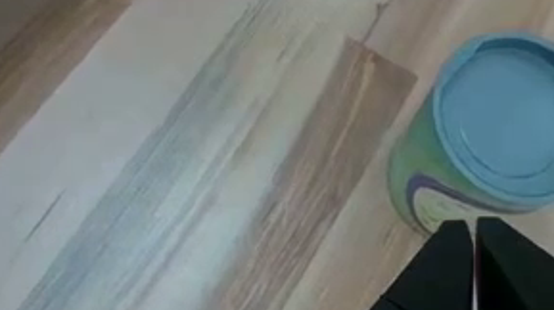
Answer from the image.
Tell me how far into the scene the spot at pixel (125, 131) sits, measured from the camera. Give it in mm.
That's 288 mm.
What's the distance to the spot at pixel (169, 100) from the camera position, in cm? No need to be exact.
The camera is 29 cm from the spot at pixel (169, 100).
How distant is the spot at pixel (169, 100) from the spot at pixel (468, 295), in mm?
Estimated: 233 mm.
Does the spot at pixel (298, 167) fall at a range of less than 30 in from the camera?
Yes
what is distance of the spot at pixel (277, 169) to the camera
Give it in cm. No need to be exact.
Approximately 28 cm.
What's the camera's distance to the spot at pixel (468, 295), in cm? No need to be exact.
7 cm.
